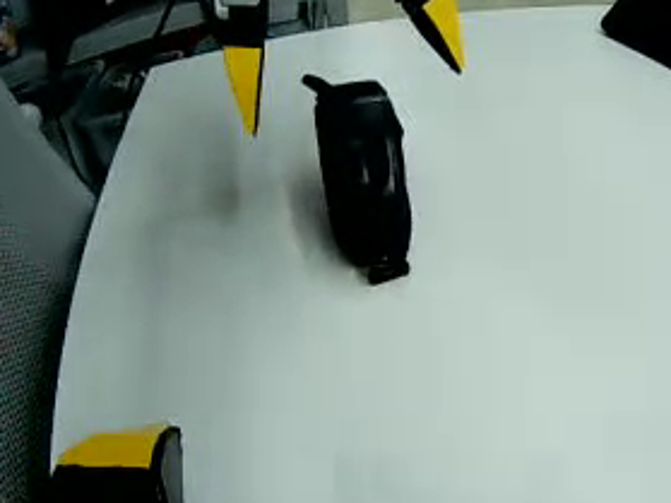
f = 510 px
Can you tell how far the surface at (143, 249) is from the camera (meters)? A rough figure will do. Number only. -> 0.33
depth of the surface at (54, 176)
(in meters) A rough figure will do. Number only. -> 0.36
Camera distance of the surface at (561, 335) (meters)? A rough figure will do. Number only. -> 0.24
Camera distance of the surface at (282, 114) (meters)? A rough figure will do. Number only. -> 0.45
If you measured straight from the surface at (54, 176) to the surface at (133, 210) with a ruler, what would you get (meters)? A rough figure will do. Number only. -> 0.08
